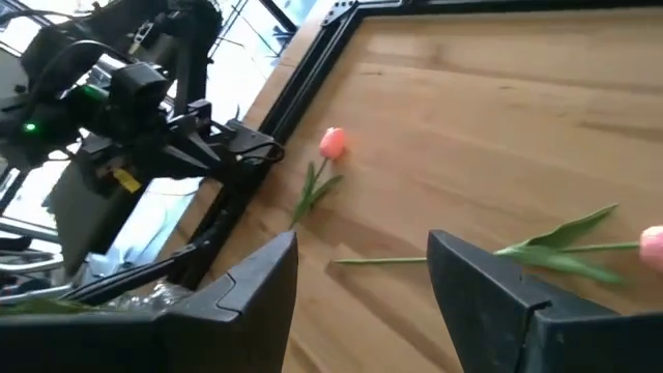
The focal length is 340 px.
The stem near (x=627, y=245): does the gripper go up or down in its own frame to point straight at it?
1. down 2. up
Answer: 1
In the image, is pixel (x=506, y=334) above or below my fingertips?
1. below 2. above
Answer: 1
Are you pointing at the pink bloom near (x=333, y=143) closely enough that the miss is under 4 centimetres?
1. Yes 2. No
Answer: 2
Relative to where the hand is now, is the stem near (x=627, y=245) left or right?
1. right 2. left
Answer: 1
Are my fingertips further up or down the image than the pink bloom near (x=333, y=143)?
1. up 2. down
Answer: 2
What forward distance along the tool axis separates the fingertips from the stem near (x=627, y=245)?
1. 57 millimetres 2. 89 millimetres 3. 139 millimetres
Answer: 3
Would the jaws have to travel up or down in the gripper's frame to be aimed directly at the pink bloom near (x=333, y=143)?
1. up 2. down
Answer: 2
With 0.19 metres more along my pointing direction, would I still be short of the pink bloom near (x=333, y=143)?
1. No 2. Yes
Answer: 2
